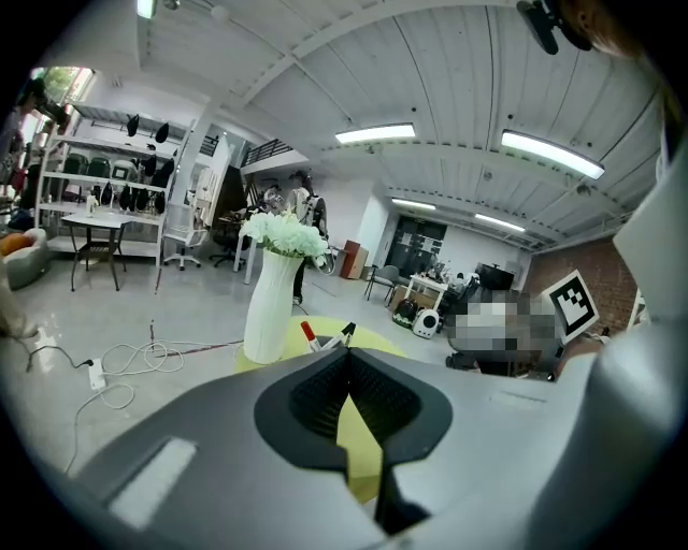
> Tell which is farther away: the spot at (254, 198) or the spot at (341, 306).
[1] the spot at (341, 306)
[2] the spot at (254, 198)
2
> Say which is more distant from the camera: the spot at (444, 189) or the spot at (486, 243).
[1] the spot at (444, 189)
[2] the spot at (486, 243)
2
> Is the spot at (227, 243) farther from the camera than the spot at (392, 234)?
[1] Yes
[2] No
2
> So how far away from us is the spot at (251, 178) in this picture?
[1] 37 ft
[2] 81 ft
[3] 17 ft
3
